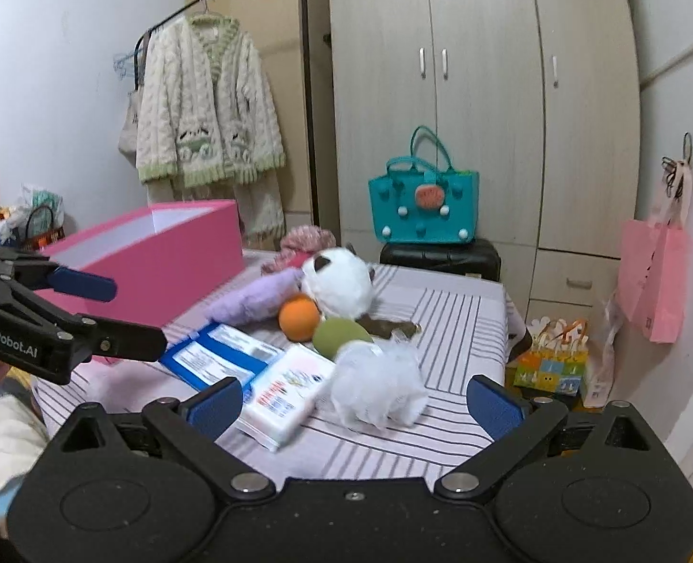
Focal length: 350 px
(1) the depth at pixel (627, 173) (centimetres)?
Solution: About 83.9 centimetres.
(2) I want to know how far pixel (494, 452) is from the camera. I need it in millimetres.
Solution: About 65 millimetres.
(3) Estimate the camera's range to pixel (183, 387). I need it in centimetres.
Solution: About 27.9 centimetres.
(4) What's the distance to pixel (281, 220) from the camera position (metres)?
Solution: About 1.478 metres.
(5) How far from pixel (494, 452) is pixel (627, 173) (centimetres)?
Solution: About 122.8 centimetres.
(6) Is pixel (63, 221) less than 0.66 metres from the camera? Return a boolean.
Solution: False
